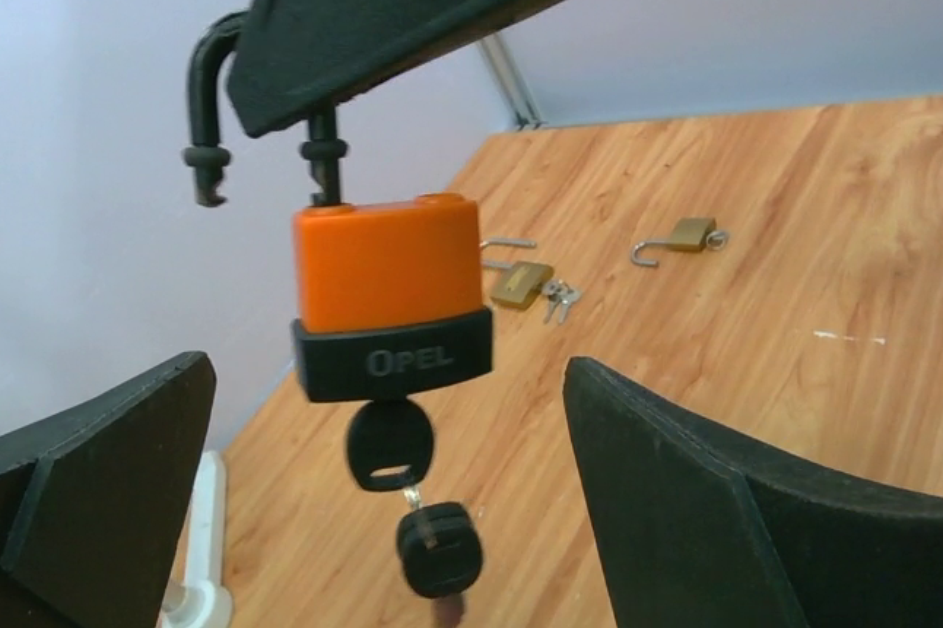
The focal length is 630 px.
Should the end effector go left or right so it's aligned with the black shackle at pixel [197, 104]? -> Left
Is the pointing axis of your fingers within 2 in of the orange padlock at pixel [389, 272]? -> Yes
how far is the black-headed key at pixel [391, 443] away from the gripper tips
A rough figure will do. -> Approximately 2 cm
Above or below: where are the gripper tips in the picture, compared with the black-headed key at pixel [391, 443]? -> Above
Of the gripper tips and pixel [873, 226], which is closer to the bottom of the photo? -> The gripper tips
